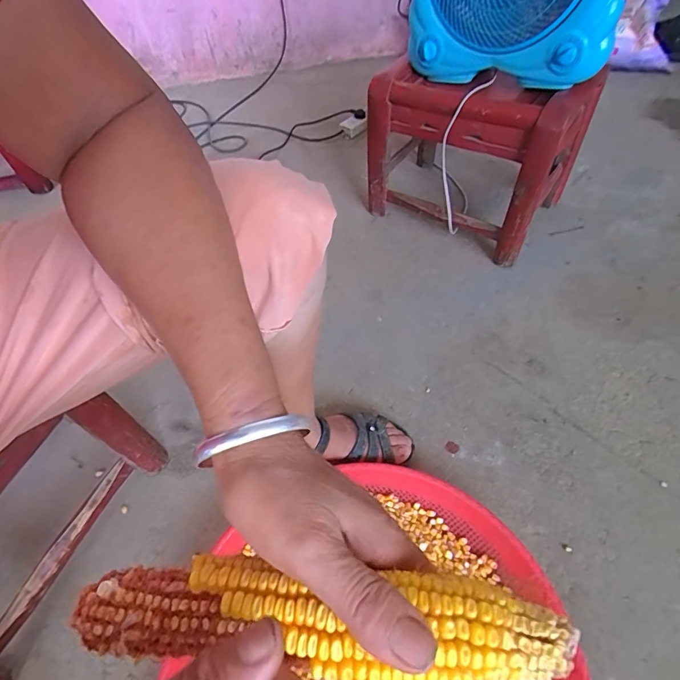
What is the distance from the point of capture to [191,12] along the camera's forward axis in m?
1.303

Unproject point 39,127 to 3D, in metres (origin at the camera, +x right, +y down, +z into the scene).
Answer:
(-0.159, -0.112, 0.219)

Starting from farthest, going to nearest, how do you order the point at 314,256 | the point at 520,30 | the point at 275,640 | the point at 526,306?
the point at 526,306 > the point at 520,30 > the point at 314,256 > the point at 275,640

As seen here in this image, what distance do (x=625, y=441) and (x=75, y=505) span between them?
35.25 inches

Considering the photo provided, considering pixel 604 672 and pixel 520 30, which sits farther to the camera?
pixel 520 30

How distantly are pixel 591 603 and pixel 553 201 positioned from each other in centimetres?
91.0

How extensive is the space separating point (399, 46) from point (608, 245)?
38.67 inches

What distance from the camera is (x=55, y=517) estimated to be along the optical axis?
0.669 m

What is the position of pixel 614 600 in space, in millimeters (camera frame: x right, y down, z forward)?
(353, 336, 534)

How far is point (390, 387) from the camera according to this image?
75.0 cm

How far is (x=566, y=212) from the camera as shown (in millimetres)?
1073

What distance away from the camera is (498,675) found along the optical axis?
0.166 m

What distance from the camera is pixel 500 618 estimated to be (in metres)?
0.172

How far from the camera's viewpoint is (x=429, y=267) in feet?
3.079

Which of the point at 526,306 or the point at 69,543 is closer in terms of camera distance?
the point at 69,543

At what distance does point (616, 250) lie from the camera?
3.092ft

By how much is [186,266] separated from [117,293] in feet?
0.353

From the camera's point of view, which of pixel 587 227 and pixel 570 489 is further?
pixel 587 227

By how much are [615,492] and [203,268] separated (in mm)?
672

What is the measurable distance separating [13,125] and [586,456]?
764 millimetres

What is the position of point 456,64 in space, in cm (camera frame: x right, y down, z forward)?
(22.0, -52.1, 78.5)

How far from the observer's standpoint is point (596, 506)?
60.2 centimetres

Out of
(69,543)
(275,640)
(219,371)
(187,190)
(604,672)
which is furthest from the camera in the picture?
(69,543)
